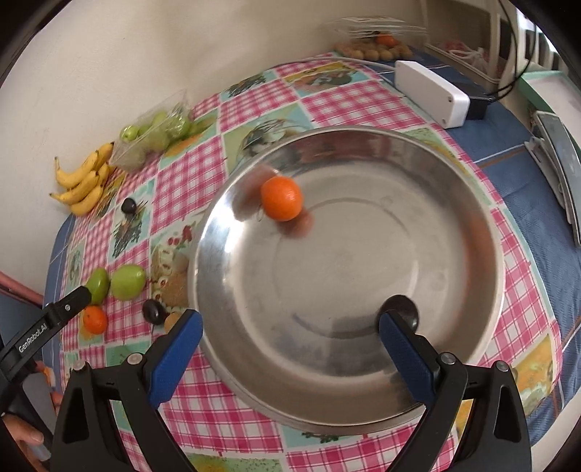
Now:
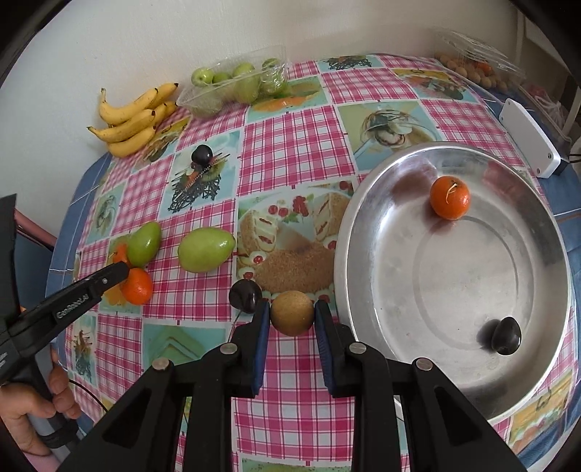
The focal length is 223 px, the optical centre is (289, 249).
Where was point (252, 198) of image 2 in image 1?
[159, 235]
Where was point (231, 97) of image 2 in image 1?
[148, 149]
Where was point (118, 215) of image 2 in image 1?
[83, 267]
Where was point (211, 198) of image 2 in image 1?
[136, 241]
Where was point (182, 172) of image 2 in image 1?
[119, 222]
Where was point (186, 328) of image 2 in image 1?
[128, 345]
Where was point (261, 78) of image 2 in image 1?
[164, 127]
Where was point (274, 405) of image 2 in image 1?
[184, 398]
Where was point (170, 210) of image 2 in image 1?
[113, 256]
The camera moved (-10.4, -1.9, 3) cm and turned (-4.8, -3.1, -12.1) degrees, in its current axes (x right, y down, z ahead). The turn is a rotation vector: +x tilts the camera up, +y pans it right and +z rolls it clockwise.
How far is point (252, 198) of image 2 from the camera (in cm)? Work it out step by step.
In image 1: (159, 235)
Lens distortion: too large to triangulate
Depth ≈ 22.2 cm
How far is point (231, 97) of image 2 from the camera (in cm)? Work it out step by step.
In image 1: (148, 149)
Lens distortion: too large to triangulate
Depth ≈ 27.8 cm
